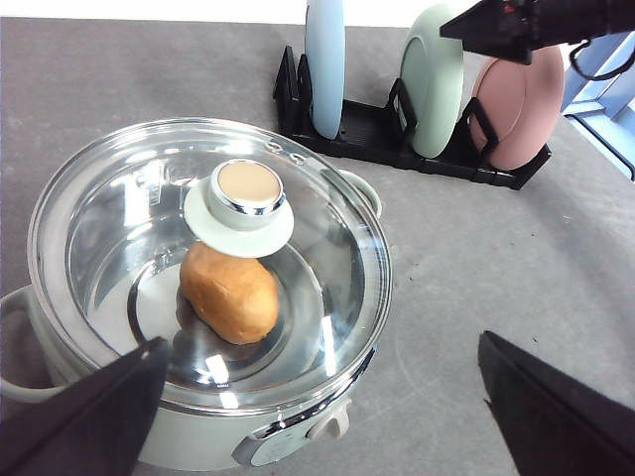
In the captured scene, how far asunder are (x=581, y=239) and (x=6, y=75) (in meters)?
0.82

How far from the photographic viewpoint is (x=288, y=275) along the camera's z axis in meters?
0.43

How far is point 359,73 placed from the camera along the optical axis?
80.8 centimetres

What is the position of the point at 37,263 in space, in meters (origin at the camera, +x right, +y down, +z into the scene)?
(-0.168, 0.015, 0.260)

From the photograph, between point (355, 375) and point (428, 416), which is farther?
point (428, 416)

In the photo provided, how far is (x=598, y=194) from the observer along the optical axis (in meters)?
0.82

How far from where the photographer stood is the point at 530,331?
0.56 metres

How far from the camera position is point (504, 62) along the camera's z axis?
649 mm

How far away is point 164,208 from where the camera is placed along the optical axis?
385 millimetres

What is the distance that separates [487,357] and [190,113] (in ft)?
1.85

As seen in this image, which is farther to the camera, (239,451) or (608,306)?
(608,306)

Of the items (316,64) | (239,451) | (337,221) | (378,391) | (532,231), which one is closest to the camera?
(239,451)

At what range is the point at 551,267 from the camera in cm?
64.9

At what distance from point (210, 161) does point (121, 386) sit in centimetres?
31.1

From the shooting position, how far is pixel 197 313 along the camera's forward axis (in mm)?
367

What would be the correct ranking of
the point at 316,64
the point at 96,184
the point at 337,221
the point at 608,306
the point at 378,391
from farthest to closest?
1. the point at 608,306
2. the point at 316,64
3. the point at 378,391
4. the point at 337,221
5. the point at 96,184

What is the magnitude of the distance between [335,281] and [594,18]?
1.159 ft

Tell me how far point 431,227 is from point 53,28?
0.58 metres

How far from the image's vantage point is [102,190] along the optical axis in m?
0.33

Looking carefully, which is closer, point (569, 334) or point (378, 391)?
point (378, 391)

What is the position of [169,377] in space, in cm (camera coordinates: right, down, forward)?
(-12.5, 10.8, 35.0)

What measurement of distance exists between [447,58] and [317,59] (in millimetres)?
154

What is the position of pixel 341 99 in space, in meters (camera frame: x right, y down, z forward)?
(0.014, -0.162, 0.530)
